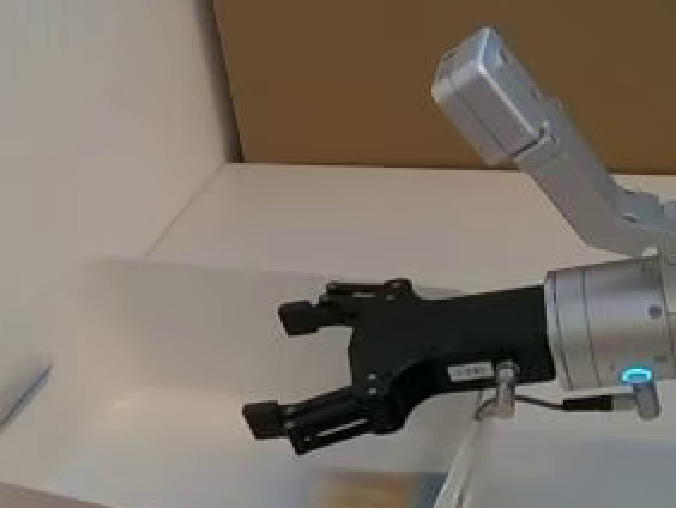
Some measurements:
- estimated 3D distance, the point at (665, 132) to the point at (15, 80) (inches): 21.6
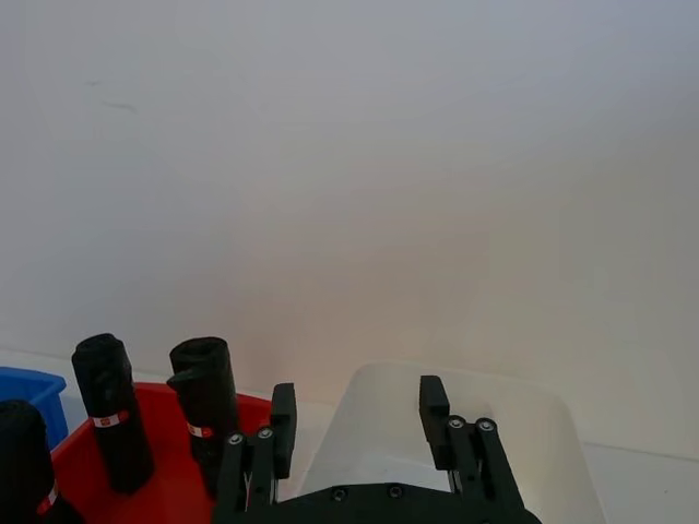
- estimated 3D distance, the point at (493, 450) to the point at (67, 235) (inches): 22.5
